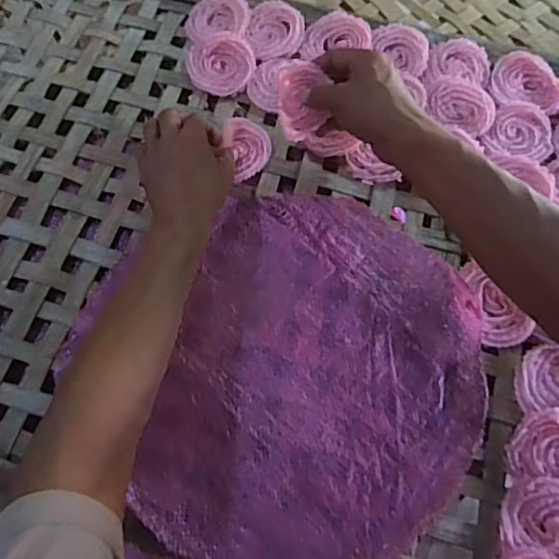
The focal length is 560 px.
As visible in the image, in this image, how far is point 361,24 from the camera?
0.62 metres

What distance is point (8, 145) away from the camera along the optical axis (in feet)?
1.87

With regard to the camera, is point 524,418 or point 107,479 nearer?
point 107,479

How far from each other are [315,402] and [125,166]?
30.7 cm

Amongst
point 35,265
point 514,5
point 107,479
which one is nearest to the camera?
point 107,479

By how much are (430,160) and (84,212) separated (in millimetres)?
329

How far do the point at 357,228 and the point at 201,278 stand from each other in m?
0.16

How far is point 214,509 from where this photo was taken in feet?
1.43

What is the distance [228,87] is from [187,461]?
391 mm

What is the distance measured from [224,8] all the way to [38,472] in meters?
0.54

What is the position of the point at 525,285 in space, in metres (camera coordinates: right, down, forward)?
(0.174, 0.003, 0.416)

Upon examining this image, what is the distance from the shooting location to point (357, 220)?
21.60 inches

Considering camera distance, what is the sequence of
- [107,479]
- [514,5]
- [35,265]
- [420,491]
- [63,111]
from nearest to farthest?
[107,479] → [420,491] → [35,265] → [63,111] → [514,5]

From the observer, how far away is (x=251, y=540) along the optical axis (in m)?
0.43

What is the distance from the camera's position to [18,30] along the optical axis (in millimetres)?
628

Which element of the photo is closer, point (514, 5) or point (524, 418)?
point (524, 418)

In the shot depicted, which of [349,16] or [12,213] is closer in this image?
[12,213]

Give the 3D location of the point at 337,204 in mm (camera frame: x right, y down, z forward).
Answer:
(56, -74, 554)

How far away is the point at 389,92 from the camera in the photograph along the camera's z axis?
0.45 meters

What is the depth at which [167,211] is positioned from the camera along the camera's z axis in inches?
18.57

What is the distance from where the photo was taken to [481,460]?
0.47 metres

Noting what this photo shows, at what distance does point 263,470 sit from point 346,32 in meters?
0.47

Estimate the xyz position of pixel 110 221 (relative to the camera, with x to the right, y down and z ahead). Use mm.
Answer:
(-169, -58, 542)
